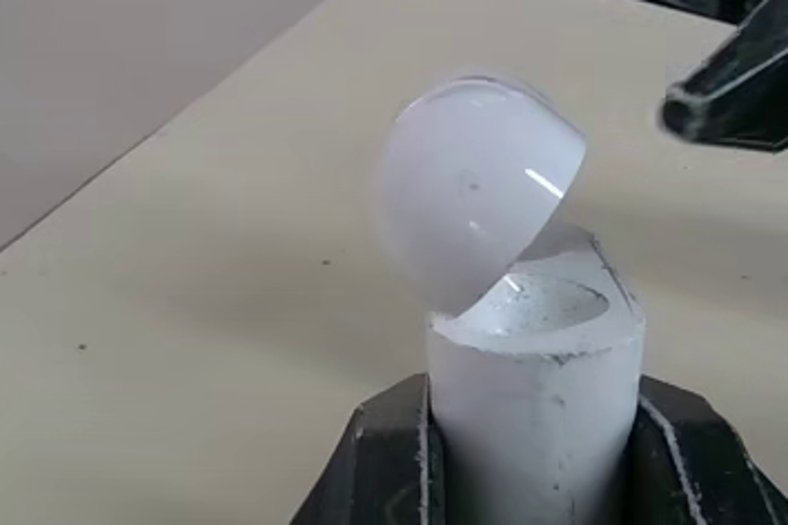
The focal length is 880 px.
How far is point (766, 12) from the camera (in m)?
0.090
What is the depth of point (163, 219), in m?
0.286
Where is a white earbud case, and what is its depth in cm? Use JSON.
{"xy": [528, 414], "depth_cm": 7.5}
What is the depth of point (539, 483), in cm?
7.8
